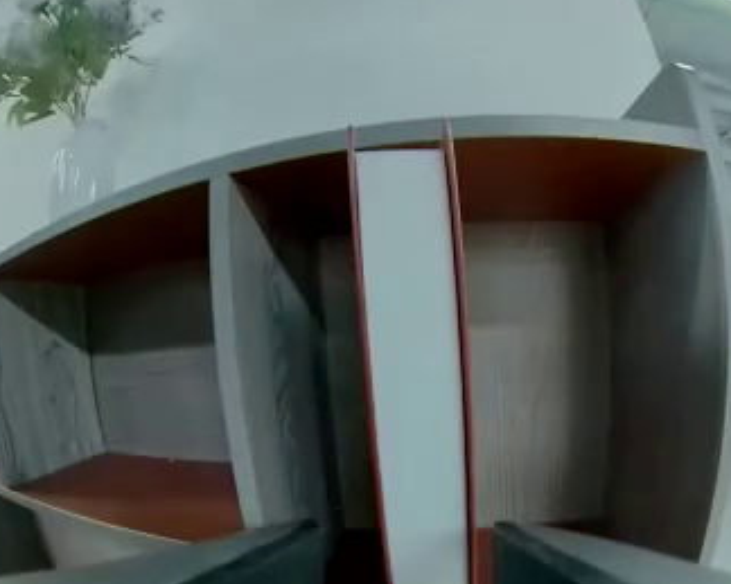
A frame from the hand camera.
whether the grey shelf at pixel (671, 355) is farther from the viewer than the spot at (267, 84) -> no
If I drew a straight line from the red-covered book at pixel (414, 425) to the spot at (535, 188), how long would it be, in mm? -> 165
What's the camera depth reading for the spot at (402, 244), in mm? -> 118
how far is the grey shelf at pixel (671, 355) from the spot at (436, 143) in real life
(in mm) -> 179
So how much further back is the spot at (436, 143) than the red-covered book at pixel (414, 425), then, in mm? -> 38
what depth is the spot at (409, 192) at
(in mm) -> 120
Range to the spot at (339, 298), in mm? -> 292
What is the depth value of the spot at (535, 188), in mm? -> 194
